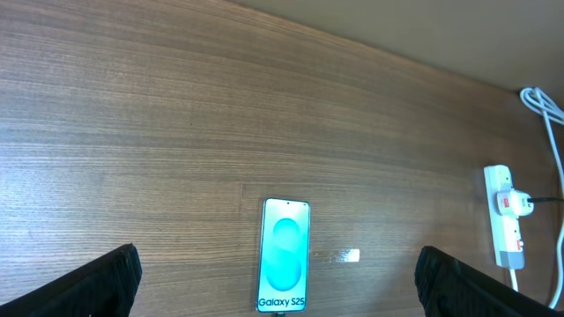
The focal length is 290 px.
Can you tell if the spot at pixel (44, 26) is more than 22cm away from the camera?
Yep.
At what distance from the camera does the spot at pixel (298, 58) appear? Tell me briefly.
Estimated at 47.1cm.
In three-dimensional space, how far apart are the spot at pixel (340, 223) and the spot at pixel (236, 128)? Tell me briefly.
About 21.1cm, straight-line.
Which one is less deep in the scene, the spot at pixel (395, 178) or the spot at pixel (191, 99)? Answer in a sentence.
The spot at pixel (191, 99) is closest.
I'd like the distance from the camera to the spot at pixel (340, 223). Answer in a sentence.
It's about 43.6cm away.
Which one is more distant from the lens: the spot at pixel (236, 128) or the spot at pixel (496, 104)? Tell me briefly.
The spot at pixel (496, 104), I'd say.
